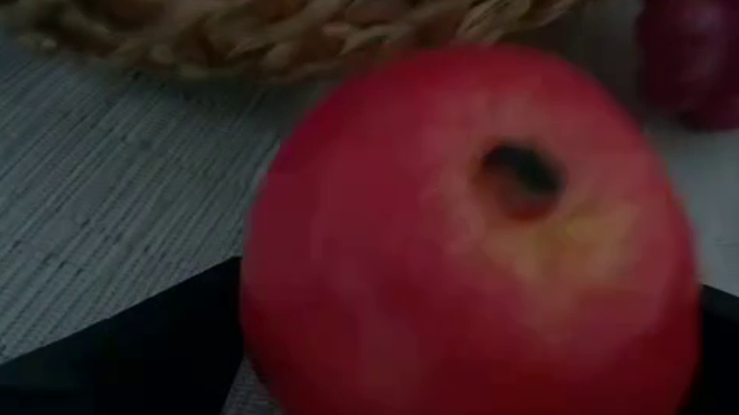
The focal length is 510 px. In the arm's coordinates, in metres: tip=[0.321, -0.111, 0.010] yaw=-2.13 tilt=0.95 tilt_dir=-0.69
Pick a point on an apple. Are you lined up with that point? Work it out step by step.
Apple: pixel (470, 261)
Spot straight below the gripper: (442, 283)
Offset right in the picture ≈ -0.008 m (measured parallel to the ground, though from here the point appears right of the landing spot)
Offset up in the picture ≈ -0.017 m (measured parallel to the ground, though from here the point appears above the landing spot)
Picture right, in the arm's axes = (cos(yaw), sin(yaw)) = (cos(-2.13), sin(-2.13)) = (-0.531, -0.848)
Picture up, in the arm's axes = (-sin(yaw), cos(yaw)) = (0.848, -0.531)
Move = offset right · picture right + offset up · picture up = -0.008 · (-0.531, -0.848) + (-0.017) · (0.848, -0.531) = (-0.010, 0.016) m
Goal = tip + move = (0.321, -0.111) + (-0.010, 0.016) = (0.311, -0.095) m
Length of the move = √((-0.010)² + 0.016²) = 0.019 m
Lined up (within 0.02 m)? 0.019 < 0.02, so yes
